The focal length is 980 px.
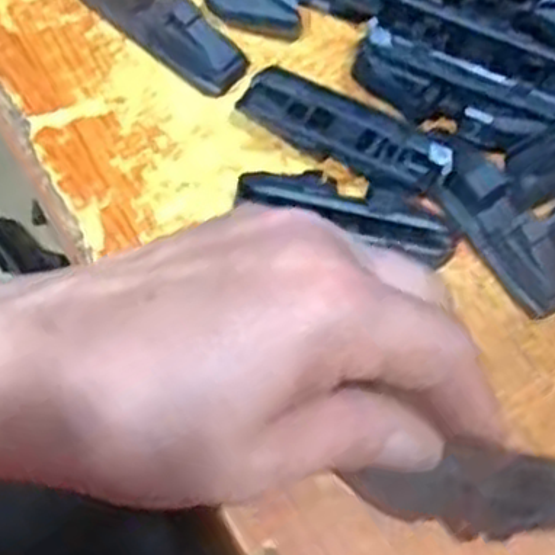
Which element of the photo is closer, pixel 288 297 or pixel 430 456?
pixel 288 297

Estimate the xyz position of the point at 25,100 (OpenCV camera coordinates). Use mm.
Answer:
(-86, -60, 342)

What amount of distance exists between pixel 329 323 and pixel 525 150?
0.140m

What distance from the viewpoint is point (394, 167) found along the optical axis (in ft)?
1.072

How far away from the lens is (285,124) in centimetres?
33.5

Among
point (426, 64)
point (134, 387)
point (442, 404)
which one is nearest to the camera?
point (134, 387)

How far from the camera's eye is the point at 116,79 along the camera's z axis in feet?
1.144

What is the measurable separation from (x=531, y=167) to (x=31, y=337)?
0.187 meters

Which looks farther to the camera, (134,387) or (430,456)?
(430,456)

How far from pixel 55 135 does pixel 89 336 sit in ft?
0.441

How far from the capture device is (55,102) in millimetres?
342

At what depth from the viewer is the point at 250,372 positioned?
22.3cm

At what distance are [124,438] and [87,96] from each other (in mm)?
163

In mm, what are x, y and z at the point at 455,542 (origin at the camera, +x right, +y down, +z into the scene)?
(54, 80, 292)

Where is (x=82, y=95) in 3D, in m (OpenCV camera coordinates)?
(-0.067, -0.062, 0.344)

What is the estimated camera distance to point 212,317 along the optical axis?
222mm

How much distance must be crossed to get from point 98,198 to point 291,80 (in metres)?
0.076

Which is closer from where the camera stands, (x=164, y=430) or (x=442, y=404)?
(x=164, y=430)

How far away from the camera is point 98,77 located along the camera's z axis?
34.9cm

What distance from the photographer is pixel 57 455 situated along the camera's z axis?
0.221 meters

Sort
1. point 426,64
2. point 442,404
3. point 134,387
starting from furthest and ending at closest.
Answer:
point 426,64, point 442,404, point 134,387

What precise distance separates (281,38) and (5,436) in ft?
0.645

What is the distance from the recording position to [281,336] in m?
0.223
